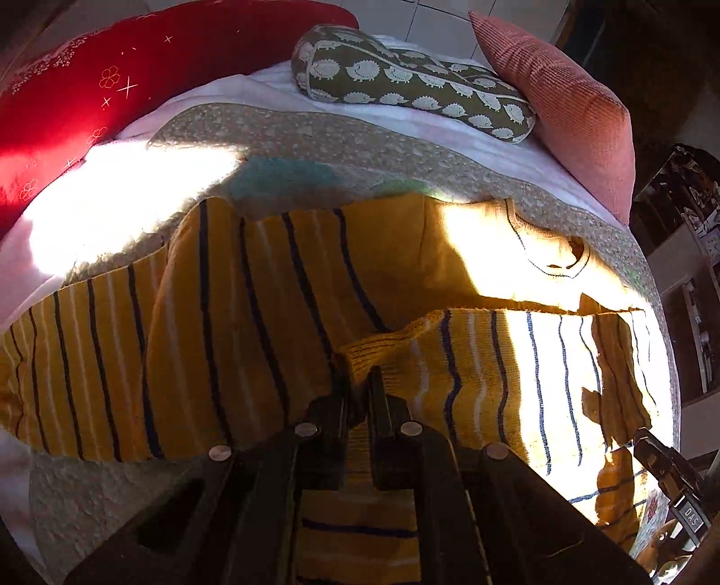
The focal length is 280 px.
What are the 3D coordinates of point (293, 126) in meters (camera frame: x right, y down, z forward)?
(-0.066, -0.183, 0.241)

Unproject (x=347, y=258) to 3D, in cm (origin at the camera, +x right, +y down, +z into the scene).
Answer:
(-0.7, -3.0, 18.7)

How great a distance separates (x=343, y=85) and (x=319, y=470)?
15.16 inches

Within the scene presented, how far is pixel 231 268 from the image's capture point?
14.6cm

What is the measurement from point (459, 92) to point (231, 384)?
44.7 centimetres

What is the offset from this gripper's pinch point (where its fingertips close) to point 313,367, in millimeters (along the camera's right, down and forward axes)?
(-24, 1, 18)

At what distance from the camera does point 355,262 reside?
0.614 ft

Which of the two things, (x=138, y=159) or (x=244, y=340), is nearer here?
(x=244, y=340)

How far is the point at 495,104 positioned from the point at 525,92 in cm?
7.2

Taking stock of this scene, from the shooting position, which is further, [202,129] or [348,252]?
[202,129]

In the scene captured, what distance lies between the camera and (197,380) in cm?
10.9

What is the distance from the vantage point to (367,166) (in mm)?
233

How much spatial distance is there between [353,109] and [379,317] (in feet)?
0.992

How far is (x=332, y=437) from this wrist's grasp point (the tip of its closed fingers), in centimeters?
5.3

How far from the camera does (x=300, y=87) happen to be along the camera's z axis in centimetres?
29.6

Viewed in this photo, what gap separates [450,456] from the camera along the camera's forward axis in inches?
2.52

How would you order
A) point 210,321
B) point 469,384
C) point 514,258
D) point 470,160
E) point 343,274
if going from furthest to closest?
1. point 470,160
2. point 514,258
3. point 343,274
4. point 469,384
5. point 210,321

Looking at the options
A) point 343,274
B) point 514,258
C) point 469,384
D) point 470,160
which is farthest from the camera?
point 470,160

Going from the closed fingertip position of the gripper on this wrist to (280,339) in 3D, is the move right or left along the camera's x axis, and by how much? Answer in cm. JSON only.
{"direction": "left", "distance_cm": 4.4}

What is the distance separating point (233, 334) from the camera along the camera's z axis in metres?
0.139

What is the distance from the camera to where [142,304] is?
0.462 ft

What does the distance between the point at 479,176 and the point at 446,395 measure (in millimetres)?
255

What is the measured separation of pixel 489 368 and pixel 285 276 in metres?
0.142

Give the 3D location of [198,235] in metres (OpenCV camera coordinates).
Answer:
(-0.089, -0.038, 0.134)

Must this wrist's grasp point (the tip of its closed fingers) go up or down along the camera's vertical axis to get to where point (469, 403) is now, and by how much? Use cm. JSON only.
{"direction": "down", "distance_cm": 2.6}

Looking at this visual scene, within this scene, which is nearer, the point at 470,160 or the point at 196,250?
the point at 196,250

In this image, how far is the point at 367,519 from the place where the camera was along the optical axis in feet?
0.389
